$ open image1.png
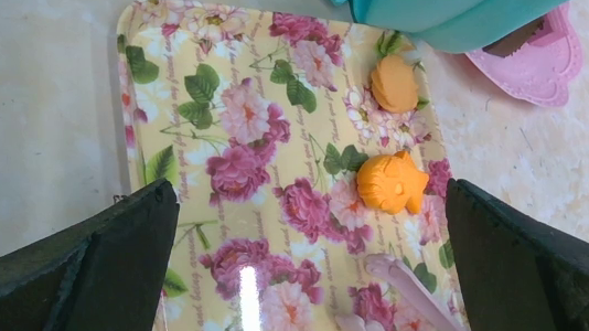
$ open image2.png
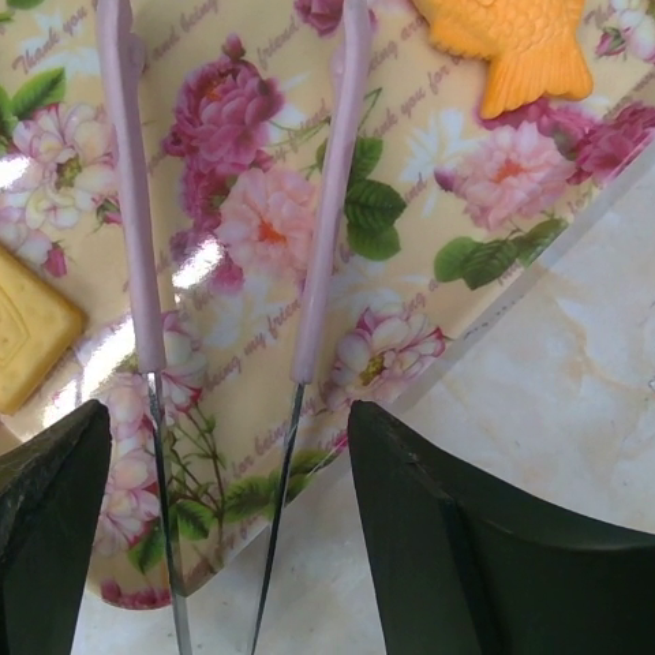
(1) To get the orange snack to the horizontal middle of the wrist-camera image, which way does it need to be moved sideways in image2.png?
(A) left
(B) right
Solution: (A)
